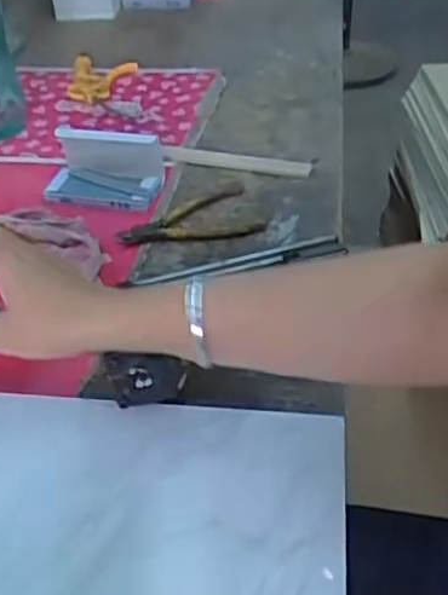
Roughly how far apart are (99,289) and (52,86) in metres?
0.697

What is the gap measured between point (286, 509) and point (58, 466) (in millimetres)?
163

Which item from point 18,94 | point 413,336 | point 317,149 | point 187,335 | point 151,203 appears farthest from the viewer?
point 18,94

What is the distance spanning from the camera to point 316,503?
1.532 feet

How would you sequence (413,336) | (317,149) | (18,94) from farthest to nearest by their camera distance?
1. (18,94)
2. (317,149)
3. (413,336)

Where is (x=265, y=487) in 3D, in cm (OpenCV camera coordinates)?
(2.9, 13.1, 47.7)

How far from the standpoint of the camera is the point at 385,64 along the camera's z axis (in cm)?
272.2

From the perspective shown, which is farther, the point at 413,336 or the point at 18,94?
the point at 18,94

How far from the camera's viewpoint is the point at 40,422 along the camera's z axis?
1.720ft

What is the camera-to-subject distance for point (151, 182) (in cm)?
79.5

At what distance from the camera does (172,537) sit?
44.9 centimetres

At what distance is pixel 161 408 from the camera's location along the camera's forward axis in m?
0.521

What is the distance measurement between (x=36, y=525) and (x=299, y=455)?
18.7 cm

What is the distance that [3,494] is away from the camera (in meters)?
0.478

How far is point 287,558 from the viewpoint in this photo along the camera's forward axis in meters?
0.436

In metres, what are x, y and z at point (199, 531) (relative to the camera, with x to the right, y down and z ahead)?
(-0.016, 0.154, 0.452)

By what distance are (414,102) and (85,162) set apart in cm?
45.7

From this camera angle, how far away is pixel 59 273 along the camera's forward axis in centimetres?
47.9

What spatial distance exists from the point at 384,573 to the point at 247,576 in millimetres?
476

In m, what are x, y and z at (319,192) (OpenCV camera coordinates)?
(0.106, -0.116, 0.787)

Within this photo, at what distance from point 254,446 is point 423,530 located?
364 mm

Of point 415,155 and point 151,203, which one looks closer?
point 151,203
